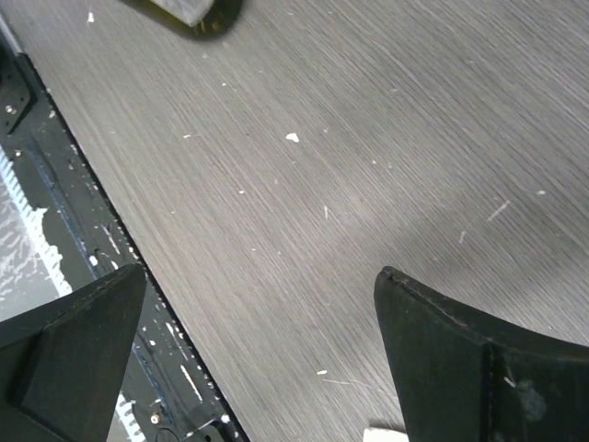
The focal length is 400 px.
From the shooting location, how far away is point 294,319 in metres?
0.319

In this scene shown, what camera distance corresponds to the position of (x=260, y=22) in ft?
1.073

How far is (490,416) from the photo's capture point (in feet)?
0.252

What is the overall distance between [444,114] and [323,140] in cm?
8.5

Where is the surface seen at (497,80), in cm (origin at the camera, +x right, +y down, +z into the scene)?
(12.7, -8.8, 26.0)

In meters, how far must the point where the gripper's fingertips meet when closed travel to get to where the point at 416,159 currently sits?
0.175

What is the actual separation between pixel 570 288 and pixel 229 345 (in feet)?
0.824

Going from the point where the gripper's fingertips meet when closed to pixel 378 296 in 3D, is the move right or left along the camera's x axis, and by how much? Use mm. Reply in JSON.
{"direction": "right", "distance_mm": 45}

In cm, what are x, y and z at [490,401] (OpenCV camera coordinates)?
(3.6, 3.4, 7.6)

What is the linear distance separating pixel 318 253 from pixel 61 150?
0.328 meters

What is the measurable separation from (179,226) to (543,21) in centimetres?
30.8

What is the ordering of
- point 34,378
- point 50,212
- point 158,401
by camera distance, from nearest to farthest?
point 34,378
point 158,401
point 50,212

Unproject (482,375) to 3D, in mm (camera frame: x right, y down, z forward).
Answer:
(36, 30, 79)

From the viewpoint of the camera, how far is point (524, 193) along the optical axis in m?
0.255

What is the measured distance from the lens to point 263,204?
32.9 cm

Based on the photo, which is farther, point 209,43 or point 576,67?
point 209,43

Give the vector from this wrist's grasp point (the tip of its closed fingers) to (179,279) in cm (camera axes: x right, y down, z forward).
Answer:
(-9.3, 3.5, 21.8)

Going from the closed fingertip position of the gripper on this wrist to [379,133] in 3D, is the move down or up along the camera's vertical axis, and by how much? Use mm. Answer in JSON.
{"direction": "up", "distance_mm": 82}

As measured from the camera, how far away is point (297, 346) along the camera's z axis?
0.319m

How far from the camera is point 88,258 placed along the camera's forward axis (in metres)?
0.416

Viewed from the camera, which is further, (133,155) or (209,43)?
(133,155)

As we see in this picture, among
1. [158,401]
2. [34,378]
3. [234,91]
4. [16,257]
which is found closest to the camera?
[34,378]

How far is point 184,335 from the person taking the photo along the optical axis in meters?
0.368

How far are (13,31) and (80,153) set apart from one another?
8.00 inches

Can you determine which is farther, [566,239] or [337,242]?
[337,242]

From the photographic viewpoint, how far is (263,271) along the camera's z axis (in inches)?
13.00
